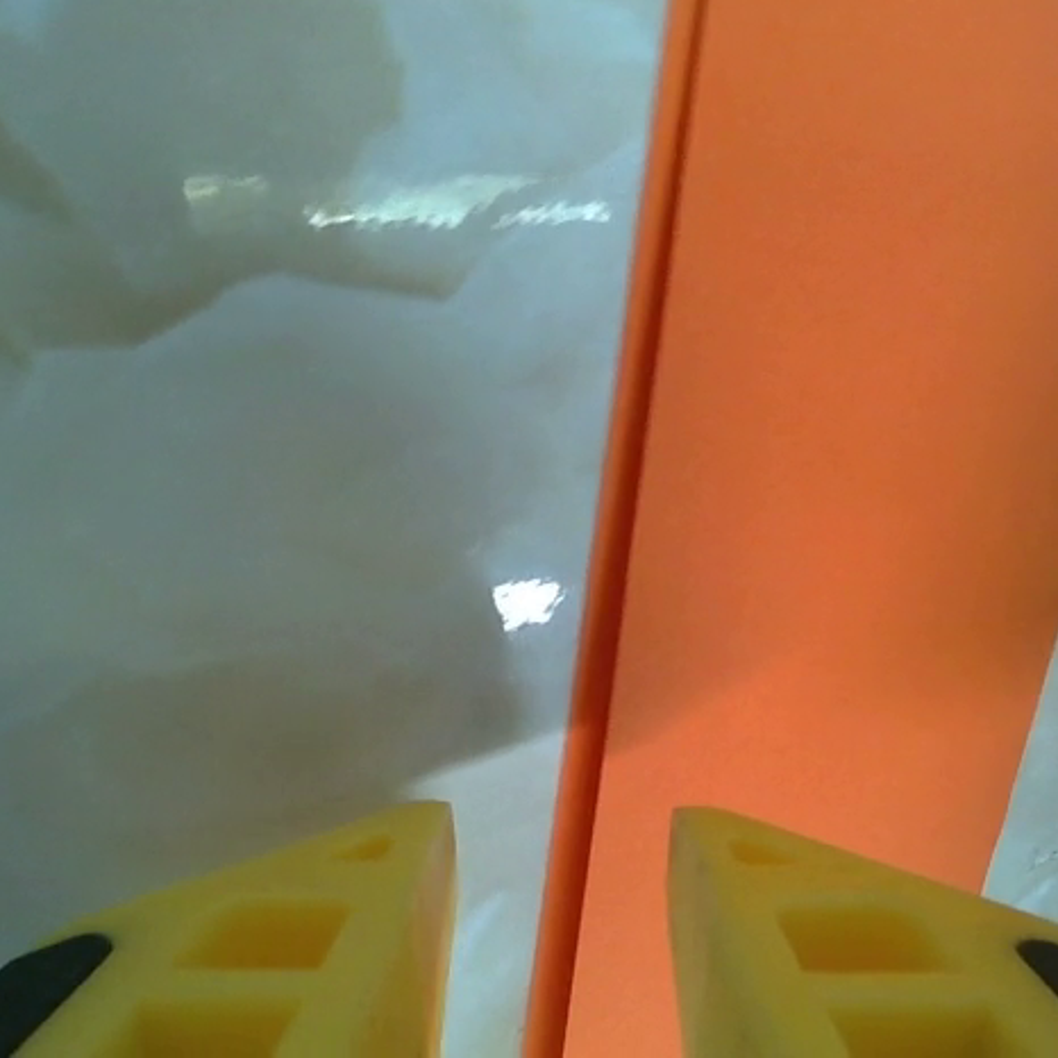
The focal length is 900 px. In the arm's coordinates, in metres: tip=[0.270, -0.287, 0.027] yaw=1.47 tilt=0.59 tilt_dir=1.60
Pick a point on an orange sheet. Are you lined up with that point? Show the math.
Orange sheet: at (922, 166)
Spot straight below the gripper: (504, 781)
Offset right in the picture ≈ 0.058 m
Offset up in the picture ≈ 0.067 m
Picture right, in the arm's axes = (cos(yaw), sin(yaw)) = (cos(1.47), sin(1.47)) = (0.101, 0.995)
Picture up, in the arm's axes = (-sin(yaw), cos(yaw)) = (-0.995, 0.101)
Move = offset right · picture right + offset up · picture up = 0.058 · (0.101, 0.995) + 0.067 · (-0.995, 0.101) = (-0.061, 0.064) m
New position = tip + move = (0.270, -0.287) + (-0.061, 0.064) = (0.209, -0.223) m
Length of the move = √((-0.061)² + 0.064²) = 0.088 m
Lined up (within 0.02 m)? 0.088 ≥ 0.02, so no
